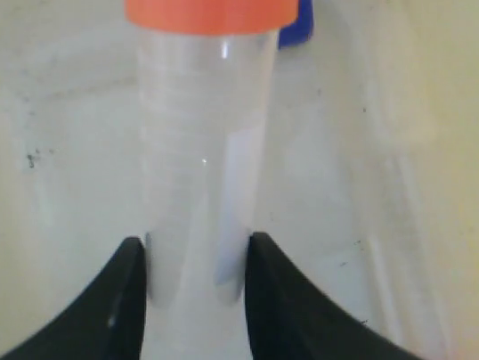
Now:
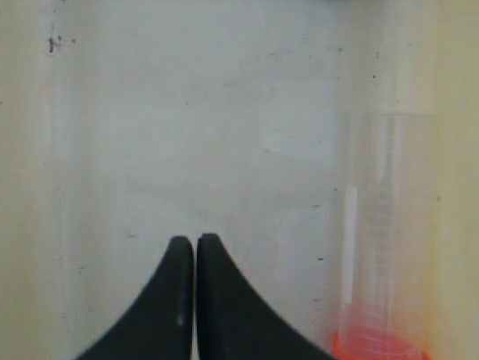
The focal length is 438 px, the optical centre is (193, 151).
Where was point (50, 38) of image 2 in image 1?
[28, 155]
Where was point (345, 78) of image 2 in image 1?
[334, 118]
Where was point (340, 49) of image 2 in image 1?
[319, 90]
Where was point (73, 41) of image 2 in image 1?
[51, 151]
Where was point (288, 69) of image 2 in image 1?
[271, 123]
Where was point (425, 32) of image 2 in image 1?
[405, 49]
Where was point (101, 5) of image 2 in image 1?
[69, 109]
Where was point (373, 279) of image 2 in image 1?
[432, 330]
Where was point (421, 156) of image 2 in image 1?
[443, 180]
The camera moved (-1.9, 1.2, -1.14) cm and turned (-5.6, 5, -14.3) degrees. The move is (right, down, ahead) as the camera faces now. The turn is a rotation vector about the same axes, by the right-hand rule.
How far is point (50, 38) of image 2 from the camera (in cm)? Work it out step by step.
Match in image 1: (28, 155)
Lens distortion: small
Without the rotation = (28, 155) rotated by (5.6, -5, 14.3) degrees = (-9, 64)
Disparity in x = -9 - 50 = -59 px
Pixels from centre = -9 - 193 = -202 px
Depth = (focal length * move right - pixels from centre * move ahead) / disparity = (438 * (-1.9) - (-202) * (-1.14)) / (-59) = (-832.2 - 230.28) / (-59) = -1062.48 / (-59) = 18.0 cm
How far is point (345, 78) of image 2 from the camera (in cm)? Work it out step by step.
Match in image 1: (334, 118)
Lens distortion: small
Without the rotation = (334, 118) rotated by (5.6, -5, 14.3) degrees = (303, 107)
Disparity in x = 303 - 345 = -42 px
Pixels from centre = 303 - 193 = 110 px
Depth = (focal length * move right - pixels from centre * move ahead) / disparity = (438 * (-1.9) - 110 * (-1.14)) / (-42) = (-832.2 - (-125.4)) / (-42) = -706.8 / (-42) = 16.8 cm
